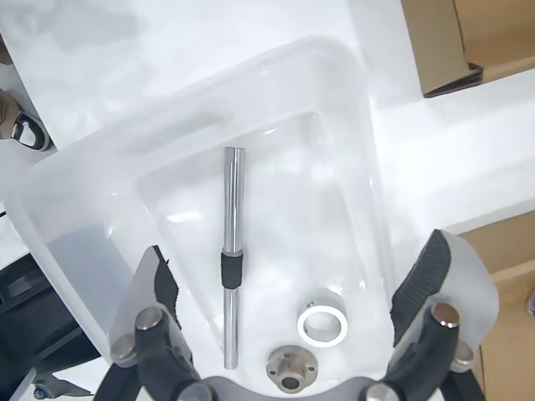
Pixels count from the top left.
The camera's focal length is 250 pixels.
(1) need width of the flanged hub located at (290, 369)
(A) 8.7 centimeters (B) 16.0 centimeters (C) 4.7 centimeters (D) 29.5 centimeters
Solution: C
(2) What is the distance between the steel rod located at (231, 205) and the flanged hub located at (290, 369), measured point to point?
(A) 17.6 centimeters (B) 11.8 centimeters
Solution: A
